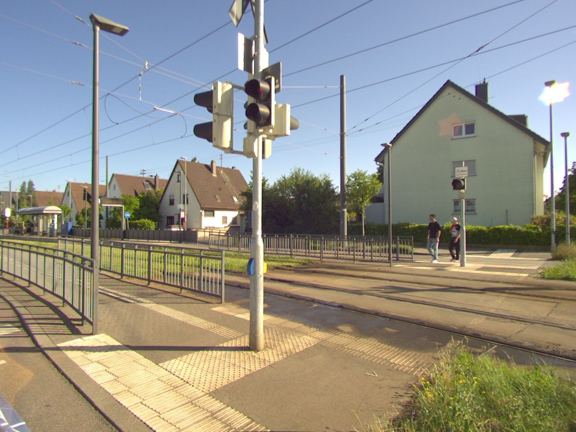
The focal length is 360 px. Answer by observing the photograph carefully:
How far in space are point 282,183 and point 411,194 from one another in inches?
411

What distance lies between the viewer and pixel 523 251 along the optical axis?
1936 cm

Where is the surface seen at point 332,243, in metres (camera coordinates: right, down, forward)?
(1.72, 1.03, 14.02)

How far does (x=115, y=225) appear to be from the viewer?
155 feet

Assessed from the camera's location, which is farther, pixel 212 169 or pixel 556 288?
pixel 212 169

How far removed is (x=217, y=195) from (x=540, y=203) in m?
35.2

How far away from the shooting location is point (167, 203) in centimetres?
4924

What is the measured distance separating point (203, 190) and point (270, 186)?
17206 millimetres

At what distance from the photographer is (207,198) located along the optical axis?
152ft

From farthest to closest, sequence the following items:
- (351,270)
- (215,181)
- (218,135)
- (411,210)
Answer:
(215,181), (411,210), (351,270), (218,135)

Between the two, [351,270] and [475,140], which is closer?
[351,270]

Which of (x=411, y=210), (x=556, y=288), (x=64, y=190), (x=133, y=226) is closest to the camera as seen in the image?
(x=556, y=288)

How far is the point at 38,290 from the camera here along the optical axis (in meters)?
7.56

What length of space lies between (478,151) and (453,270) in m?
18.4

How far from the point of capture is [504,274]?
10241 mm

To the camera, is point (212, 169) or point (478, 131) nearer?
point (478, 131)

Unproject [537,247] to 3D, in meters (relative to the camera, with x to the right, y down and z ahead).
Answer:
(13.36, 1.62, 19.83)

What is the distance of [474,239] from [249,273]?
16231mm

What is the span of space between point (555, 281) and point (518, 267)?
3.27 m

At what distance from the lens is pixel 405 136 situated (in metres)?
29.3

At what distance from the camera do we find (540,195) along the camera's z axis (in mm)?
27890

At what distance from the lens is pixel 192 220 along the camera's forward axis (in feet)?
150

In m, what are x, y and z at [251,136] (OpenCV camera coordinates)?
(-0.43, -0.89, 4.11)
